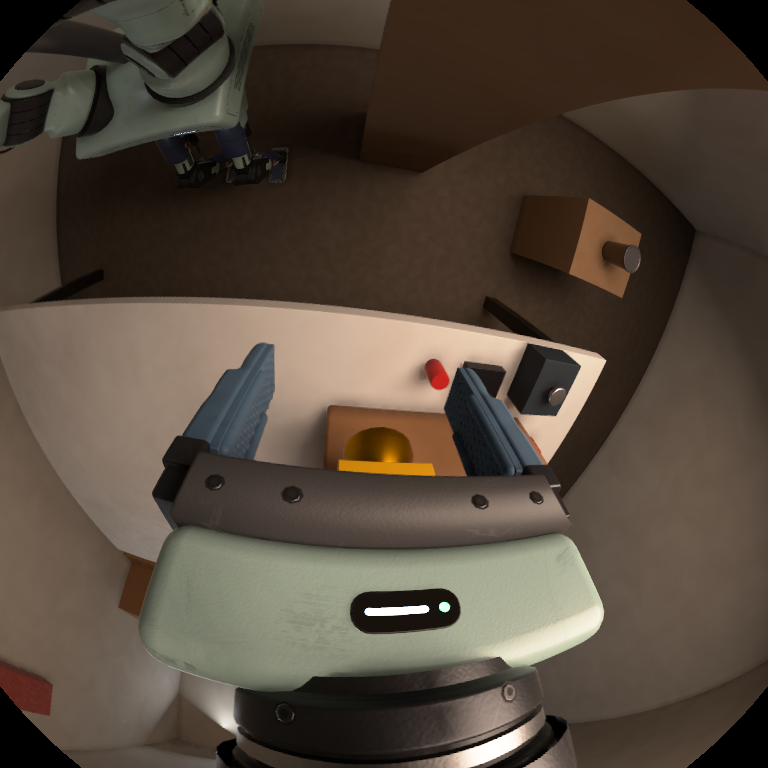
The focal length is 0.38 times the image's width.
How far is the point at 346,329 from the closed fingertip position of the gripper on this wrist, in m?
0.48

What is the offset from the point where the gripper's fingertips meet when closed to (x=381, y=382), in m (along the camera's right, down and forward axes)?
(0.004, -0.001, 0.545)

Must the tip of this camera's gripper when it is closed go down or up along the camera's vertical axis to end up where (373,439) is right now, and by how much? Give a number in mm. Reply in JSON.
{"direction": "down", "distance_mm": 81}

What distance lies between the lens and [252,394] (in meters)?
0.10

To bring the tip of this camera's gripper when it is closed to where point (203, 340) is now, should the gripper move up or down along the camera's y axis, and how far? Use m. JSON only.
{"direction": "up", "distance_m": 0.097}

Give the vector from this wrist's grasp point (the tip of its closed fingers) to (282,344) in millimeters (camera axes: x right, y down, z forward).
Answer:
(-213, -84, 465)

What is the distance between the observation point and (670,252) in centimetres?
123.4

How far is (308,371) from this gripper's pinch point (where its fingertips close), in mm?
535

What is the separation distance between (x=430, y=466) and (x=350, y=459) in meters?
0.12

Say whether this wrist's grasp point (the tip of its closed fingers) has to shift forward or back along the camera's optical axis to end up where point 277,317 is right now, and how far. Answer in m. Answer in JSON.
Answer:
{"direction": "forward", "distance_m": 0.430}

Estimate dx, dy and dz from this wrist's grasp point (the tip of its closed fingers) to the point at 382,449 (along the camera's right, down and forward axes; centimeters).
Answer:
(0.8, 9.5, 25.3)

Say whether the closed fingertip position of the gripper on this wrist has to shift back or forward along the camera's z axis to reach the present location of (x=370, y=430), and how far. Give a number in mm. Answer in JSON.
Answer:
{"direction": "forward", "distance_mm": 272}

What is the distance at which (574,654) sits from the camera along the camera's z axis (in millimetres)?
1642

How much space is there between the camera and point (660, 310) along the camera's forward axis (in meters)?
1.49

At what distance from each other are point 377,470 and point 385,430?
72 mm

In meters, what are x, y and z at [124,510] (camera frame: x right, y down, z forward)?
(-1.260, 0.614, 0.941)

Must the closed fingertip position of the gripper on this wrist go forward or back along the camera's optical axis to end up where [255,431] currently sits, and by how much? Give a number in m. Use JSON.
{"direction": "back", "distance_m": 0.038}

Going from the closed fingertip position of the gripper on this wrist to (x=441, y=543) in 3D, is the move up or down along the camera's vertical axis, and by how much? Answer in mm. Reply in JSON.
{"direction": "down", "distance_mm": 36}

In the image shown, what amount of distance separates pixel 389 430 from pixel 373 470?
0.08m

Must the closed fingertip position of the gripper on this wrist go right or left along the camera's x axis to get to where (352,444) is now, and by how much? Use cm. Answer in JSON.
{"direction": "left", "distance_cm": 3.6}
